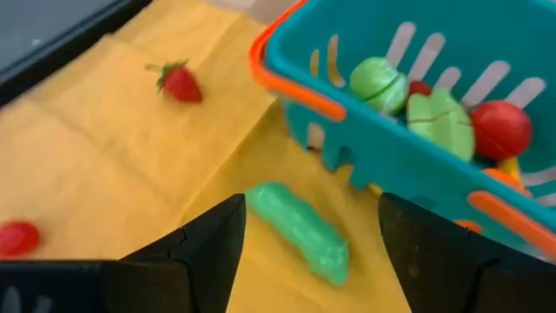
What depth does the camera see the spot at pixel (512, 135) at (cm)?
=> 21.1cm
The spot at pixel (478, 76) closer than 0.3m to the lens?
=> yes
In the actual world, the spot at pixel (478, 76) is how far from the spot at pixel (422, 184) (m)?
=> 0.150m
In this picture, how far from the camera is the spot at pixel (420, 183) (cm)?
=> 14.7cm
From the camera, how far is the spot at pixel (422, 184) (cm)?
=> 14.7cm
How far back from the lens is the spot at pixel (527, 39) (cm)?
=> 19.8cm
